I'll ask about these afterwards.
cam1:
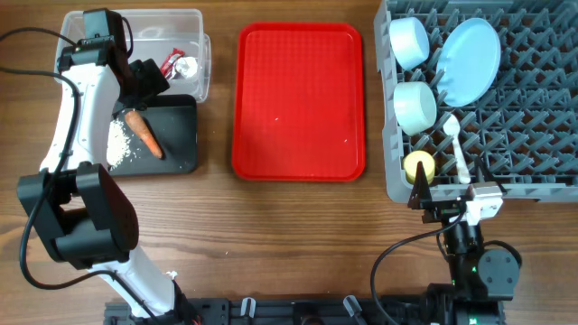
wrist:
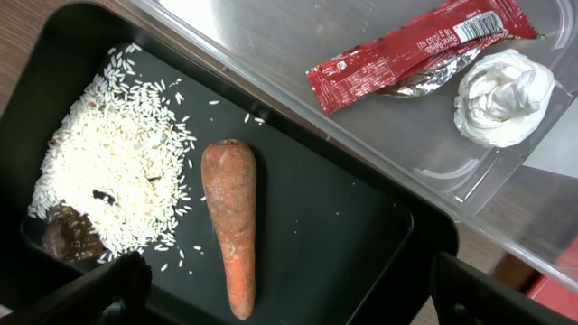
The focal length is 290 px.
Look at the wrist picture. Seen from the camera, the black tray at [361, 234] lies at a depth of 0.215 meters.
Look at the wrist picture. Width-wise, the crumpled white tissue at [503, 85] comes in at 0.048 meters.
